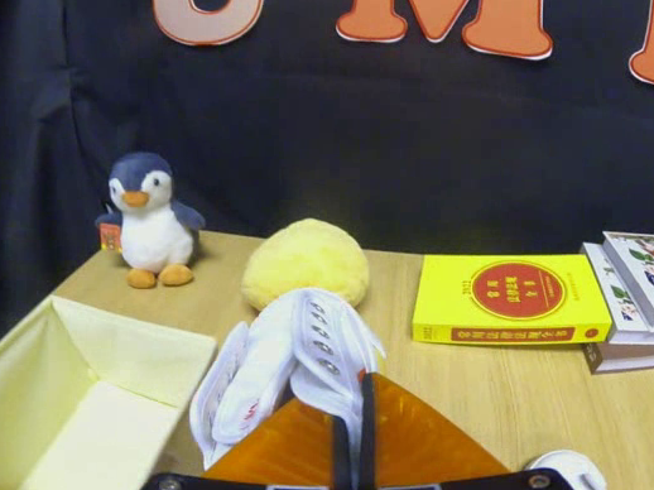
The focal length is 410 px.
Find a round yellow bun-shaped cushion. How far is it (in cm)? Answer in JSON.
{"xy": [308, 256], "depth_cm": 49.9}
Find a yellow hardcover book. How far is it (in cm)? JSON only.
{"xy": [494, 298], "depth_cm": 51.6}
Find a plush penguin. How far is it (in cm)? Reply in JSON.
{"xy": [157, 222], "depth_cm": 56.8}
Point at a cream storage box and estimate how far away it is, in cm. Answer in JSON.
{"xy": [90, 389], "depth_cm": 35.8}
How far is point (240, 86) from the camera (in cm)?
74.9
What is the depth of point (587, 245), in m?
0.616
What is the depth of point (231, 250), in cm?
70.6
